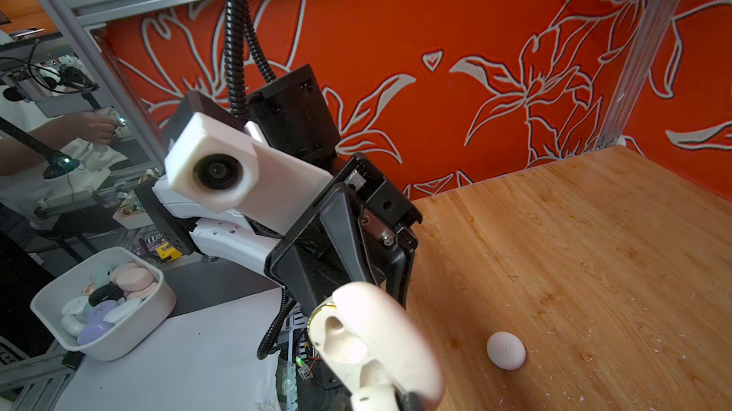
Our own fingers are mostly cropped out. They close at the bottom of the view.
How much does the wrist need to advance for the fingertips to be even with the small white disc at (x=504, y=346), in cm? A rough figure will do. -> 23 cm.
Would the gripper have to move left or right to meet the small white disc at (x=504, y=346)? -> Right.
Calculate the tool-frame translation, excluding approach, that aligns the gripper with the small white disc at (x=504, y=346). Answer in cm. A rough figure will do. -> 18 cm right, then 21 cm down.
